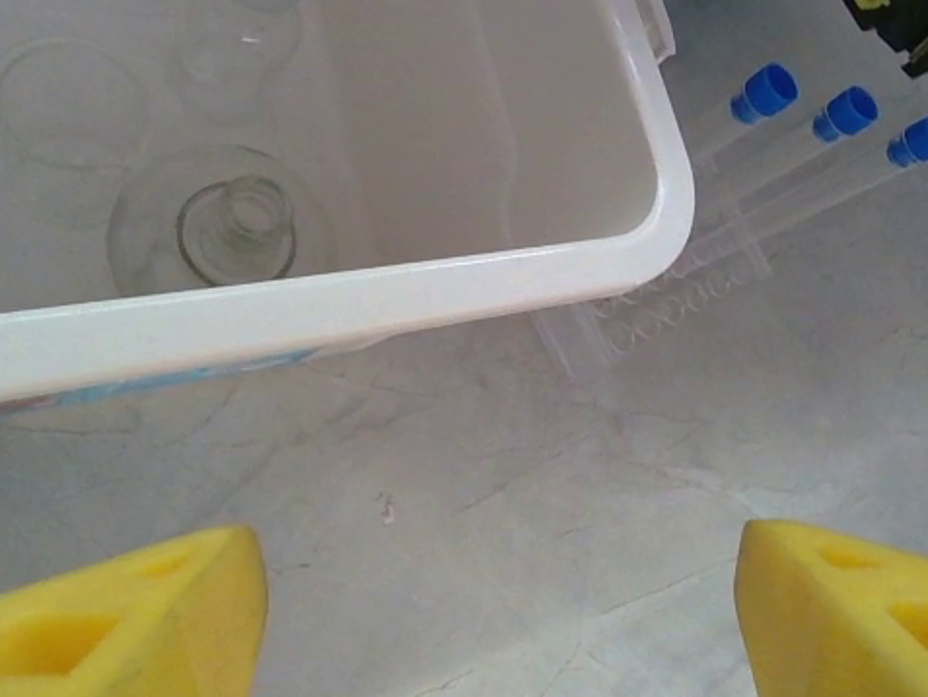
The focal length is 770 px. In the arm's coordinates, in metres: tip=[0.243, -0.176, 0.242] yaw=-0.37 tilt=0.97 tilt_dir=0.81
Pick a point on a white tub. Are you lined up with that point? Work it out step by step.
White tub: pixel (465, 271)
Going straight down, the gripper lands at: (193, 591)
Gap right in the image: about 0.019 m
Gap up in the image: about 0.061 m
Image right, in the arm's axes = (cos(yaw), sin(yaw)) = (cos(-0.37), sin(-0.37)) = (0.932, -0.362)
Image up, in the arm's axes = (-sin(yaw), cos(yaw)) = (0.362, 0.932)
Move = gap right * image right + gap up * image up = 0.019 * (0.932, -0.362) + 0.061 * (0.362, 0.932) = (0.040, 0.050) m
Target = tip + move = (0.243, -0.176) + (0.040, 0.050) = (0.283, -0.126) m
Distance to move = sqrt(0.040^2 + 0.050^2) = 0.064 m
Lined up (within 0.02 m)? 0.064 >= 0.02, so no
